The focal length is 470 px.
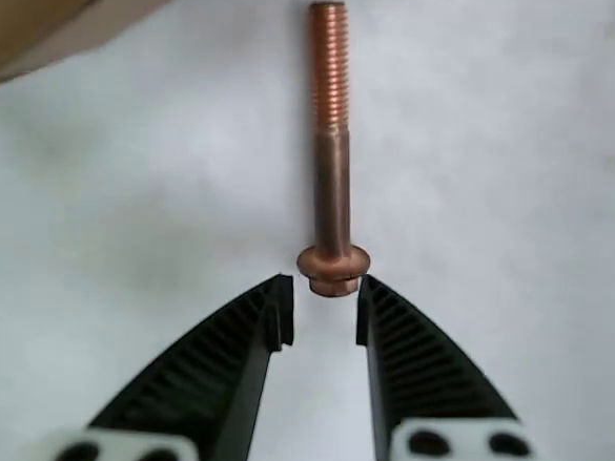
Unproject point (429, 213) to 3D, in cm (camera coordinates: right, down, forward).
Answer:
(3.7, -0.5, 14.4)

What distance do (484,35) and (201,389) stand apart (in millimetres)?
108

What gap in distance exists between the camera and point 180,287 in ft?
0.513

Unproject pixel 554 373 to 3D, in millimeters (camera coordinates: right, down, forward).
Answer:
(89, 52, 172)

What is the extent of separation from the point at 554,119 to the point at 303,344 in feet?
0.348

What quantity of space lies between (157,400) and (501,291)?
0.114m

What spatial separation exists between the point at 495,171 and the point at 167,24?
9.9 cm

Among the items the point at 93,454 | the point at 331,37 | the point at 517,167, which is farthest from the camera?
the point at 517,167

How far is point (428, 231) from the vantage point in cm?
14.6

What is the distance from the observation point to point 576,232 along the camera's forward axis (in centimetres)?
14.6

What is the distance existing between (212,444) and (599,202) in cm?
12.8

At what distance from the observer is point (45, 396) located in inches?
6.98

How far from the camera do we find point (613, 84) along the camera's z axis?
0.125 meters

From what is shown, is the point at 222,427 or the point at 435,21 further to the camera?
the point at 435,21

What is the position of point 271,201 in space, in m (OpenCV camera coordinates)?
(-0.011, -0.009, 0.143)

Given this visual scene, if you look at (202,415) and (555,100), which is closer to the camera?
(202,415)

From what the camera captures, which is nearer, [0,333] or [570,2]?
[570,2]

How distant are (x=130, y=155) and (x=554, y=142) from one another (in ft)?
0.397

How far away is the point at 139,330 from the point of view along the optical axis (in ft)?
0.539

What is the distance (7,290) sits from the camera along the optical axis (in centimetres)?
15.8

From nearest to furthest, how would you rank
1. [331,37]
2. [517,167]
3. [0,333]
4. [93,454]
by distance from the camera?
[93,454], [331,37], [517,167], [0,333]

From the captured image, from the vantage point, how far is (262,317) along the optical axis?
114 mm

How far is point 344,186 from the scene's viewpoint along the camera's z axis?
13.2cm
